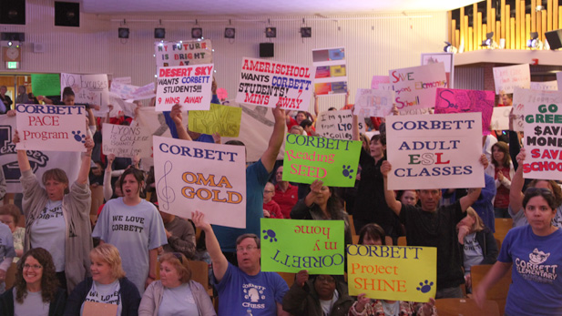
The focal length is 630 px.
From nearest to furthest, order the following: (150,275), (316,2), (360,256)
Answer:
1. (360,256)
2. (150,275)
3. (316,2)

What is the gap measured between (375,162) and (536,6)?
11830 mm

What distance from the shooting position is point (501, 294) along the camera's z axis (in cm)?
515

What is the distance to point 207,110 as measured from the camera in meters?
6.09

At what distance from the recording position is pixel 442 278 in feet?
15.4

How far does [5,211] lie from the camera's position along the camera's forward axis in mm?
6047

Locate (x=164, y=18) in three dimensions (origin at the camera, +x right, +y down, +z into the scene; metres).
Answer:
(-3.36, -4.01, 18.14)

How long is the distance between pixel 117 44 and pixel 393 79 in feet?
38.6

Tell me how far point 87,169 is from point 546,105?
3.77 metres

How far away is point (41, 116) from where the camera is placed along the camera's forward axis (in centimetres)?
555

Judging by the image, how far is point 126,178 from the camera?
526 cm

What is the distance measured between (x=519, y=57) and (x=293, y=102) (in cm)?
1218

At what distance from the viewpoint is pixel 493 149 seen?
7.43 m

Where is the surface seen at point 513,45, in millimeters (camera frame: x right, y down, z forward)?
(5971, -2904, 16203)

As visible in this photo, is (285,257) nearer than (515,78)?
Yes

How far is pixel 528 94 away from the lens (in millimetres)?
6164

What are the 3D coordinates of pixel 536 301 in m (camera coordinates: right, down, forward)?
(1.62, 0.91, 4.00)

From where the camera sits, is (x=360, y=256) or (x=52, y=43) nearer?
(x=360, y=256)

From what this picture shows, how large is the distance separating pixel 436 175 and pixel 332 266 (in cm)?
108

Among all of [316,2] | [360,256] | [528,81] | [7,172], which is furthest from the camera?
[316,2]

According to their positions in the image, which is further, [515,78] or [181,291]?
[515,78]

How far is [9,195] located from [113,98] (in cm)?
406

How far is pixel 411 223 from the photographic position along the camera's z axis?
475 centimetres
